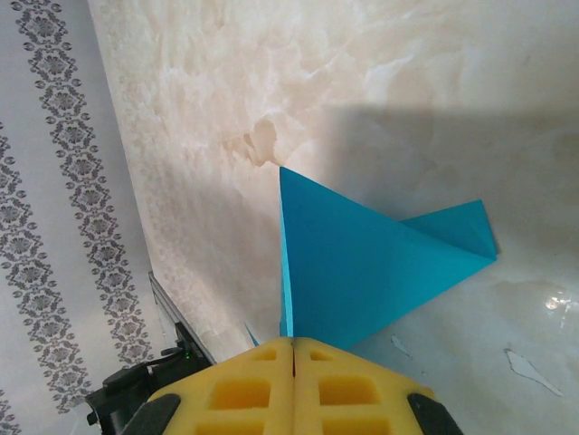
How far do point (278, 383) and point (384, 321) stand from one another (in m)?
0.066

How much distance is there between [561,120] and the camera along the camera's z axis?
83mm

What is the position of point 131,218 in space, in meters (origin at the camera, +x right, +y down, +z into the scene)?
(-0.326, -0.005, 0.731)

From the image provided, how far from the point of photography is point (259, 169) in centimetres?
21.9

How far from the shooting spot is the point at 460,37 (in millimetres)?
98

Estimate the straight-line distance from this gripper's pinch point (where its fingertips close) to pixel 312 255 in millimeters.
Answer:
31

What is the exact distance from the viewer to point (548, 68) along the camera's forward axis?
0.083 meters

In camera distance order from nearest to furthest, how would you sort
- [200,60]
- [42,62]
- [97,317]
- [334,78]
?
[334,78] → [200,60] → [42,62] → [97,317]

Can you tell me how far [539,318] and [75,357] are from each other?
2.775 ft

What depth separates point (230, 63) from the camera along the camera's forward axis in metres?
0.215

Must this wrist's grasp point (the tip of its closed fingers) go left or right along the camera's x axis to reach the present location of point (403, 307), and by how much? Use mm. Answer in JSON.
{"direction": "right", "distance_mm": 39}

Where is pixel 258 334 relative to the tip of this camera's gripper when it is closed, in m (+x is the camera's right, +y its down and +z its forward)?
(-0.027, 0.059, 0.203)

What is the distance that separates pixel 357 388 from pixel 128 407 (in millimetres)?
467

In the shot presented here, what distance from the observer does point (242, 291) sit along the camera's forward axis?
0.299 metres

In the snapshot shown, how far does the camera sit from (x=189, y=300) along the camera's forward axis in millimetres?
491

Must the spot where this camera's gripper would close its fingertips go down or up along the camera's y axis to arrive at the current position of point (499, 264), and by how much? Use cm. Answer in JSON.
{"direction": "up", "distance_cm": 2.3}

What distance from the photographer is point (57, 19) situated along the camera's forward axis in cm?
60.3

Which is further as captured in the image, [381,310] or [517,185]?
[381,310]

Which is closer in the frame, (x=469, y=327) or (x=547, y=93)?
(x=547, y=93)

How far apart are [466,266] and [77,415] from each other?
906mm

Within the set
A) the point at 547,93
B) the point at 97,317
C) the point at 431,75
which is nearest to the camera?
the point at 547,93

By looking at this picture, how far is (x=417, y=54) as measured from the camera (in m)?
0.110

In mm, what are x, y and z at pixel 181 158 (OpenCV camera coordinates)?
(-106, -62, 349)

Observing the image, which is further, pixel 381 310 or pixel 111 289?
pixel 111 289

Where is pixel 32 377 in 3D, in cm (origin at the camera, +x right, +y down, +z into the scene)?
(-50.3, 30.5, 68.8)

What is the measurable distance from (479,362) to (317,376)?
80 millimetres
